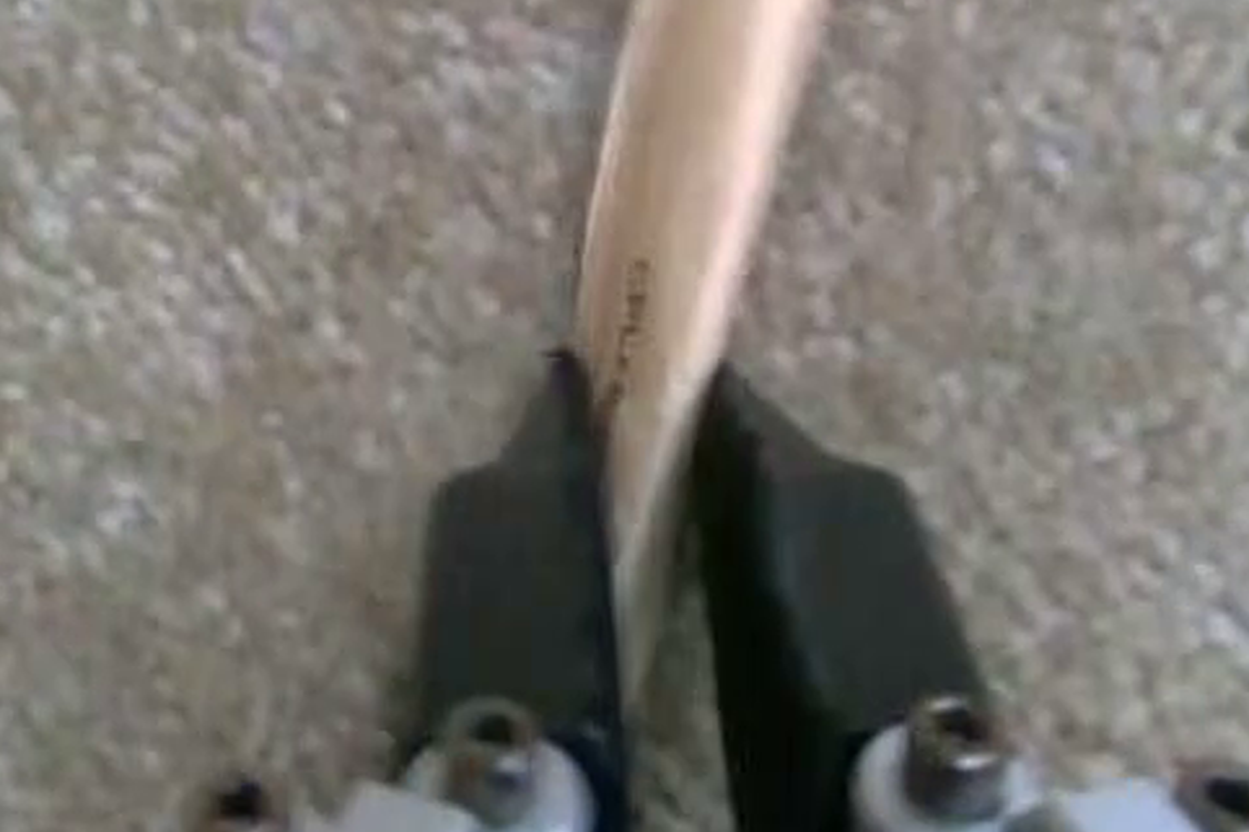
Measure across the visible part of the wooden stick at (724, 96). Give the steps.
True size ≈ 1.9 cm
Edge pixels: (617, 68), (790, 114)
Size in pixels = √((790 − 617)² + (114 − 68)²) = 179 px
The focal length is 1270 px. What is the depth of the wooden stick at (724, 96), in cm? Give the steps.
Depth = focal length × true size / size in pixels = 1270 × 1.9 / 179 = 13.5 cm
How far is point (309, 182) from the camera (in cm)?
13.8
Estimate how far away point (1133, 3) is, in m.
0.137
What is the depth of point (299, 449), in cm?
13.1
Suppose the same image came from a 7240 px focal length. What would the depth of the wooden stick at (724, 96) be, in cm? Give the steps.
Depth = focal length × true size / size in pixels = 7240 × 1.9 / 179 = 76.8 cm
